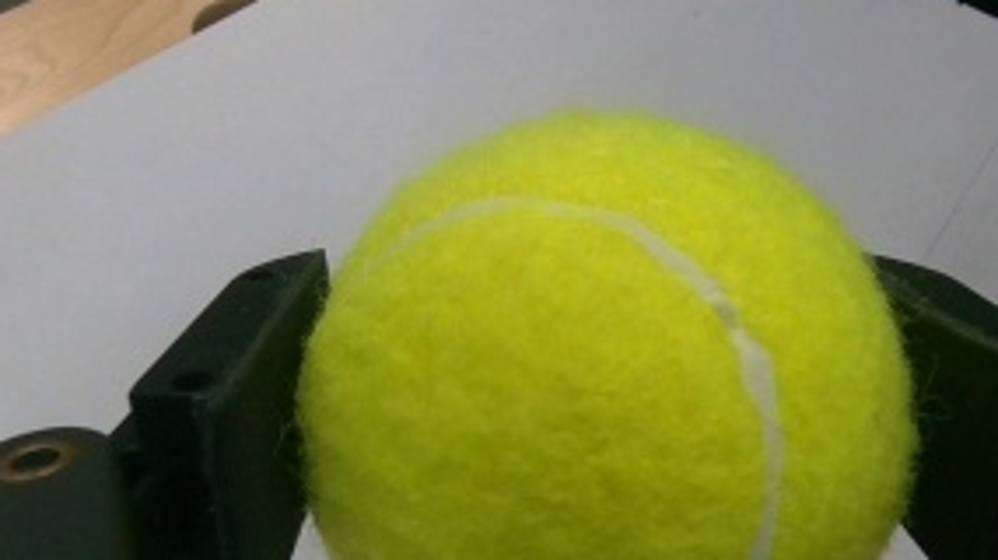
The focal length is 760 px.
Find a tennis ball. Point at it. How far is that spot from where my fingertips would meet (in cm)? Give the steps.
Where the fingertips would meet: at (568, 338), depth: about 10.8 cm
Tennis ball: at (604, 386), depth: about 7.1 cm
Ahead = object depth - fingertip depth = 7.1 - 10.8 = -3.7 cm
Right of the fingertips: about 0.2 cm
Down from the fingertips: about 0.6 cm
Straight-line distance = sqrt(ahead^2 + right^2 + down^2) = sqrt((-3.7)^2 + 0.2^2 + 0.6^2) = 3.8 cm
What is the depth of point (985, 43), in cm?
38.4
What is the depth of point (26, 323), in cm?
23.7
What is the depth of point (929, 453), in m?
0.09
